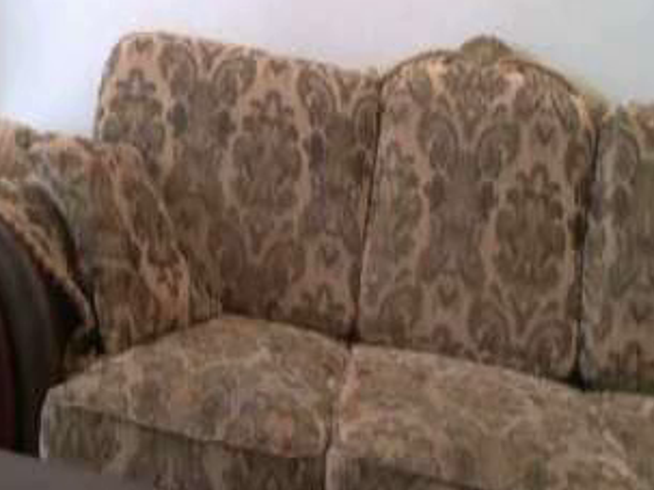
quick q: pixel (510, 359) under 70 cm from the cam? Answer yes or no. no
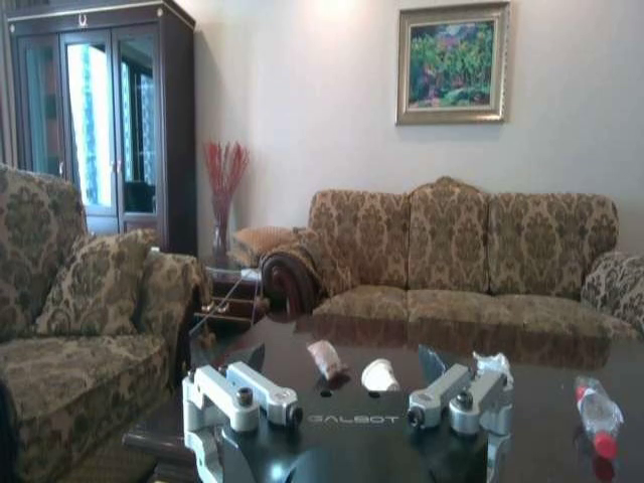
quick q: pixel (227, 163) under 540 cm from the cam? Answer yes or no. yes
